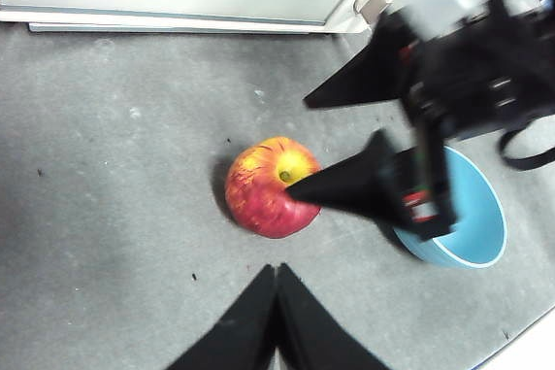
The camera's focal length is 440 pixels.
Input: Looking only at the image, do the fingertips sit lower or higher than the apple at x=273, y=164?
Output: Lower
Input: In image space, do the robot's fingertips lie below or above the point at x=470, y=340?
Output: Above
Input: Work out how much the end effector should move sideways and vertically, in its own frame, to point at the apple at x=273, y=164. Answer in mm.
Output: left by 4, then down by 35
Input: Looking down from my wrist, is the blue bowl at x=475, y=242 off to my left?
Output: No
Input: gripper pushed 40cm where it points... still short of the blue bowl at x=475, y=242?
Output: No
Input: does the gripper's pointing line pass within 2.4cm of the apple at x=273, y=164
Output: No
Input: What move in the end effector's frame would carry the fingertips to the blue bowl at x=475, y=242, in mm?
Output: right by 189, then down by 142, then forward by 267
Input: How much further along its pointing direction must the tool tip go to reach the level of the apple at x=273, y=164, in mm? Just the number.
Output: 189
